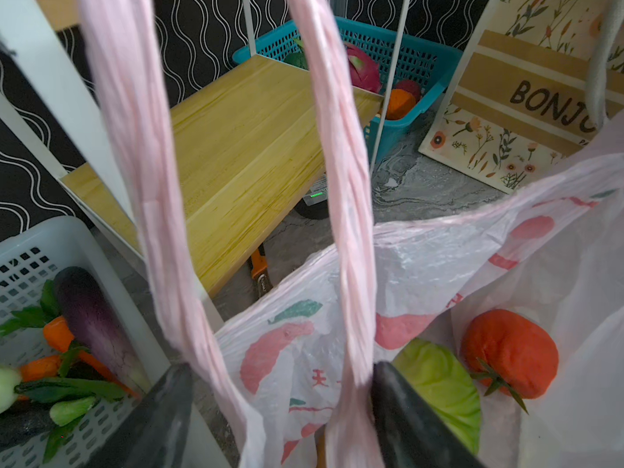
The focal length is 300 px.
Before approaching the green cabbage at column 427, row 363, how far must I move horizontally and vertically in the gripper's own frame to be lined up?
In gripper coordinates, pointing the fingers straight at the green cabbage at column 427, row 363 calls for a shift of 124 mm to the right and 131 mm down.
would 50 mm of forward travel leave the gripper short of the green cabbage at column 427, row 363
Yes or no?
Yes.
